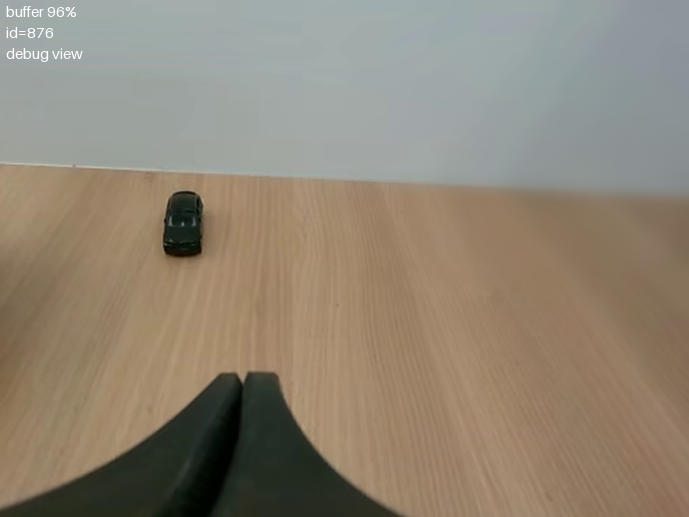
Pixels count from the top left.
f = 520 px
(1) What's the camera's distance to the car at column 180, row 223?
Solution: ~37.7 centimeters
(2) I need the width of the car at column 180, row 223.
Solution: ~2.7 centimeters
